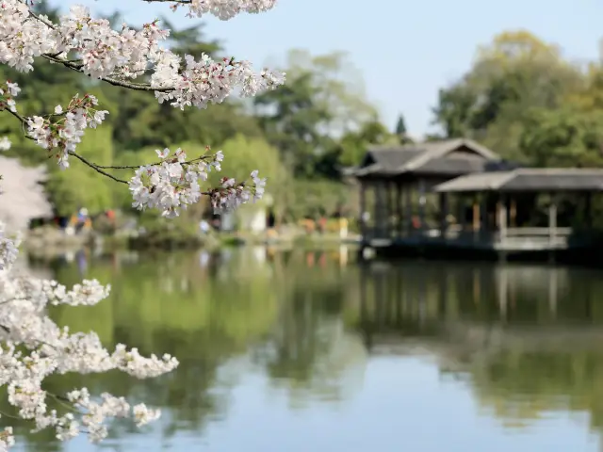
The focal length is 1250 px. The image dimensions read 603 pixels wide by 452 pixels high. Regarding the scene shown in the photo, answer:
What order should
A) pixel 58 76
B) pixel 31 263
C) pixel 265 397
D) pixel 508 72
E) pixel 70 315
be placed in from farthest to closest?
pixel 508 72
pixel 58 76
pixel 31 263
pixel 70 315
pixel 265 397

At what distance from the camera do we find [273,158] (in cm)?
6131

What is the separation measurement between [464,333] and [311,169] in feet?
174

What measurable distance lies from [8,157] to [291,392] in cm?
3178

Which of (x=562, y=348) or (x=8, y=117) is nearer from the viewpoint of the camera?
(x=562, y=348)

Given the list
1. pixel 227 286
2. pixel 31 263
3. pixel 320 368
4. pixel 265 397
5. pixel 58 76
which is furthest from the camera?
pixel 58 76

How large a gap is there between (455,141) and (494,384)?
3519 centimetres

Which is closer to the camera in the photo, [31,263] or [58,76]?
[31,263]

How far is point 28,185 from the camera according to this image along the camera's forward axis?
47375 millimetres

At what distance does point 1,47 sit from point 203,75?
804 millimetres

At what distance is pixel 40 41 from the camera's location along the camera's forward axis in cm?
432

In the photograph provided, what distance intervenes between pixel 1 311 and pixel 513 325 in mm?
15074

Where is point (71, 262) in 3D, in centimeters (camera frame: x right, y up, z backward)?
(-708, -111, -3850)

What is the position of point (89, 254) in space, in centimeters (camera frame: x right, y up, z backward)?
(-766, -104, -4516)

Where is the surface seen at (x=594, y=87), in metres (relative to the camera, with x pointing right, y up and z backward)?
(13.08, 6.19, -55.81)

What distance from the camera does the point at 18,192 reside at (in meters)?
43.6

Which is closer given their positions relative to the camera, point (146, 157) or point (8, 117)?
point (8, 117)

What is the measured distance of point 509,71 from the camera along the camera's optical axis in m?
69.8

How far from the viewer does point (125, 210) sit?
2313 inches

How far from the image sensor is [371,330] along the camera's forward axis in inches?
843

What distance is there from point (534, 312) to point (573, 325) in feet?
7.78

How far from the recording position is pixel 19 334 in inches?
295

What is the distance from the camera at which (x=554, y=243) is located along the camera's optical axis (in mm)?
41344
